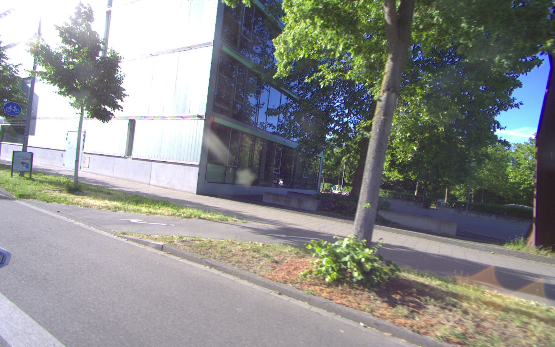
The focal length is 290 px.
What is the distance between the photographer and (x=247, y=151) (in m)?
18.2

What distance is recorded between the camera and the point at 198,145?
1456 cm

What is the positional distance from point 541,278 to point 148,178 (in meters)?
16.8

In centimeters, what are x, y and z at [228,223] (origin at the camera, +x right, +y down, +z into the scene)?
(-148, 118, 836)

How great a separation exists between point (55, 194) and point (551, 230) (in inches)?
654

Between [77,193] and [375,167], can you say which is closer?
[375,167]

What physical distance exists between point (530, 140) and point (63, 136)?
41277 millimetres

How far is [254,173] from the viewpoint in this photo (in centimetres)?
1908

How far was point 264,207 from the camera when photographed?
12.2 metres

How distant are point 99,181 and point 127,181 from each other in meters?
1.76

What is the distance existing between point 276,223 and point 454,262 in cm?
479

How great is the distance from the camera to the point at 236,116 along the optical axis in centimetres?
1756

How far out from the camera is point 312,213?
40.6 ft

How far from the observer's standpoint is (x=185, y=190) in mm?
14754

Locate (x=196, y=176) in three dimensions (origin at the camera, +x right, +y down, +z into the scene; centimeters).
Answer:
(-414, -23, 1440)

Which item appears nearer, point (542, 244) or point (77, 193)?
point (542, 244)

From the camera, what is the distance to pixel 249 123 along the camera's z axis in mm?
18243

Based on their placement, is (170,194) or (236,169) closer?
(170,194)

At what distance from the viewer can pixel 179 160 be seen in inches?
599

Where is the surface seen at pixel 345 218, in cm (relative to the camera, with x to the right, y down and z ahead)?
(284, 154, 1217)

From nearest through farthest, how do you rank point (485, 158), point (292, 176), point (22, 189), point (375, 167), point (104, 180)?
1. point (375, 167)
2. point (22, 189)
3. point (485, 158)
4. point (104, 180)
5. point (292, 176)

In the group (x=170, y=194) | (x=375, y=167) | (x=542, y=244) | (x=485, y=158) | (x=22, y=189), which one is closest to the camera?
(x=375, y=167)

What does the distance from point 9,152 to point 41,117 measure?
23.5 ft
